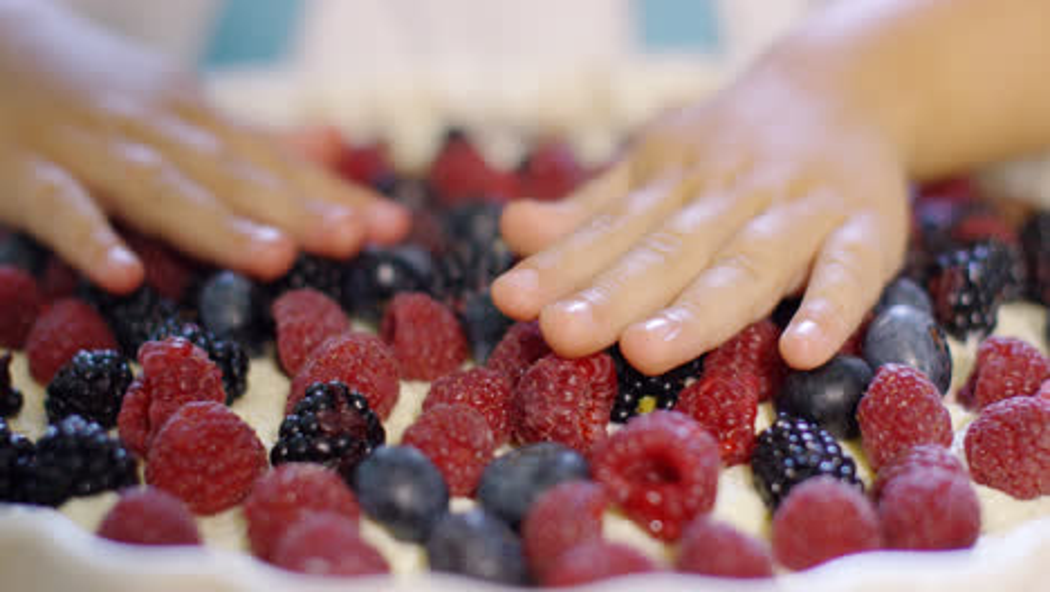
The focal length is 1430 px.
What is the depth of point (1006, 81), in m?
0.330
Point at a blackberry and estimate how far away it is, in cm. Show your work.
Position in the image: (328, 429)
Opposite edges: (270, 451), (378, 420)
Size in pixels = sqrt((378 - 270)**2 + (451 - 420)**2) = 112 px
Actual size ~ 1.8 cm
Depth = focal length * actual size / size in pixels = 1430 * 1.8 / 112 = 23.0 cm
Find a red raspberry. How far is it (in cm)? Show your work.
Position in the image: (658, 472)
Opposite edges: (613, 433), (707, 510)
Size in pixels = sqrt((707 - 613)**2 + (510 - 433)**2) = 122 px
Actual size ~ 1.8 cm
Depth = focal length * actual size / size in pixels = 1430 * 1.8 / 122 = 21.1 cm
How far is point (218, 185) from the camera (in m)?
0.312
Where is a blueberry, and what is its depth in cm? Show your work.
Position in the image: (528, 478)
Opposite edges: (479, 501), (577, 454)
Size in pixels = sqrt((577 - 479)**2 + (501 - 454)**2) = 109 px
Actual size ~ 1.7 cm
Depth = focal length * actual size / size in pixels = 1430 * 1.7 / 109 = 22.3 cm
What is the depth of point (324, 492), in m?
0.214
